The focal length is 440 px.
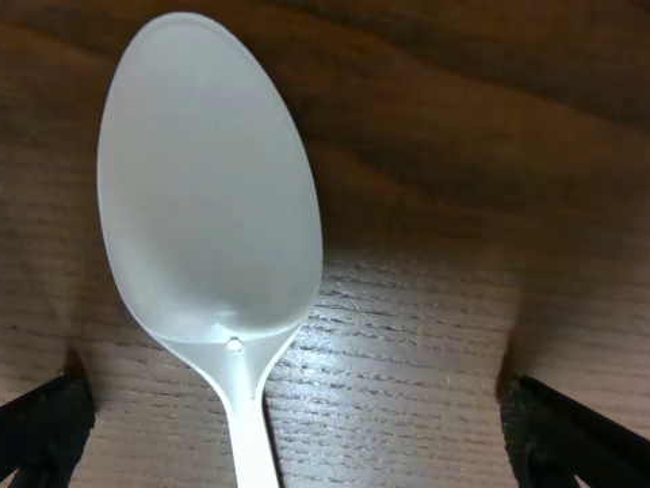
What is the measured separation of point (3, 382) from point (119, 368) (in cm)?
2.6

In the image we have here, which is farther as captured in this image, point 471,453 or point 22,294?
point 471,453

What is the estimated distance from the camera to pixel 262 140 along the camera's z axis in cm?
7.0

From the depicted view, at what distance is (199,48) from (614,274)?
8.6 cm

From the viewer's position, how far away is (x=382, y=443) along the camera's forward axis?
104 millimetres

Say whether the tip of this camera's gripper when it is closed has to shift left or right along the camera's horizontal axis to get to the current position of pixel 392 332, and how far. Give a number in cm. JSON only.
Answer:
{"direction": "right", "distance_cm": 2.2}

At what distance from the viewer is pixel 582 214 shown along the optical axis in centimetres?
8.3

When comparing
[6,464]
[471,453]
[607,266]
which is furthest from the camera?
[471,453]

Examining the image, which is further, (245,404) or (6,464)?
(245,404)

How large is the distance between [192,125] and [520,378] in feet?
0.264

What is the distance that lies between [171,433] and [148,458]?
0.011 metres

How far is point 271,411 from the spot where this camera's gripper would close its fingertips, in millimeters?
5

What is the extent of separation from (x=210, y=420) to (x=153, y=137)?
6.4 centimetres

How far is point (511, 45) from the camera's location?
0.226 ft

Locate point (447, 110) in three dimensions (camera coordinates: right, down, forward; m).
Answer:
(0.019, -0.021, 0.072)

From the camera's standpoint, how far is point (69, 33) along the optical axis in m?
0.062

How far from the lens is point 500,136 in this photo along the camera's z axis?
0.246 ft

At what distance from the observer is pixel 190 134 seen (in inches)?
2.71

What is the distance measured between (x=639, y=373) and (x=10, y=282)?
132 mm

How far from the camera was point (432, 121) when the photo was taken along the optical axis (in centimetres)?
7.3

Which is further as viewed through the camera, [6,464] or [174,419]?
[174,419]

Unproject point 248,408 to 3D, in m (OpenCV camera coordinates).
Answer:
(-0.017, 0.036, 0.095)

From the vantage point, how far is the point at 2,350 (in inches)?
3.33

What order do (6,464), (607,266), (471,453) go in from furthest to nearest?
(471,453)
(607,266)
(6,464)

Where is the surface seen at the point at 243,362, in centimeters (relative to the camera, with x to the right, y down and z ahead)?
(-1.7, 2.4, 8.9)

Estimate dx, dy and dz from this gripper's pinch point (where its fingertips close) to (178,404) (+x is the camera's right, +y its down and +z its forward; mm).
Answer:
(-24, 1, -1)
